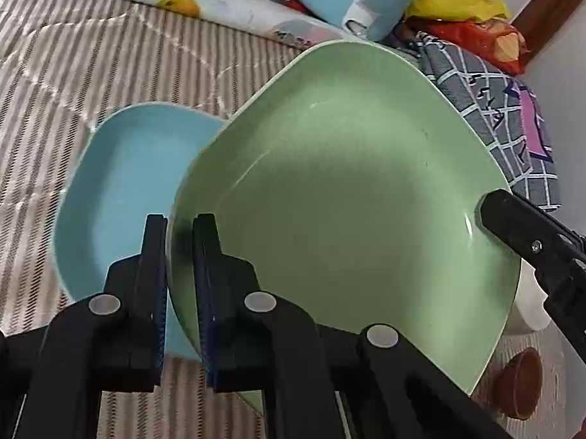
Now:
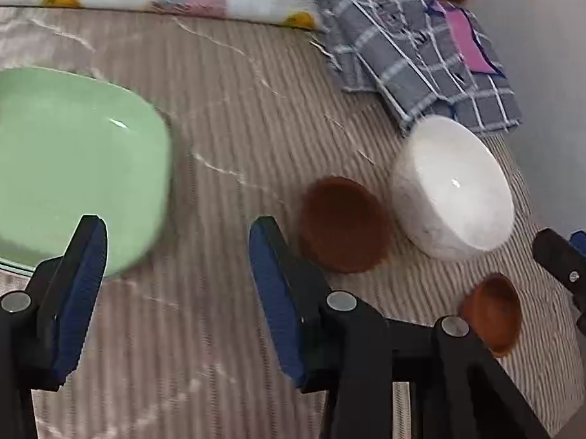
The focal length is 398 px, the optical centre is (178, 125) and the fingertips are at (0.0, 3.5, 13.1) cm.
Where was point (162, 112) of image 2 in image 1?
[281, 160]
